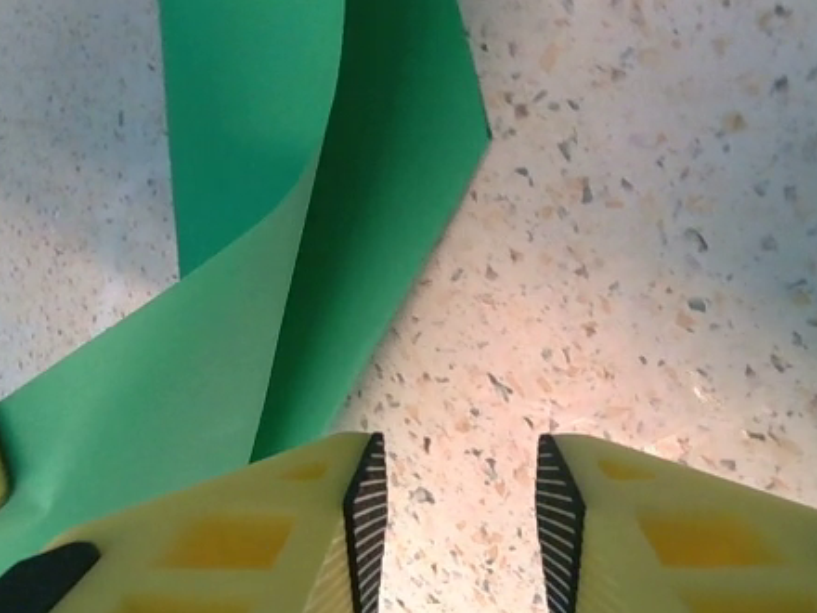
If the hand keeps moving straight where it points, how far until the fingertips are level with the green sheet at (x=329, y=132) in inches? 3.5 inches
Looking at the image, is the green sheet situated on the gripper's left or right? left
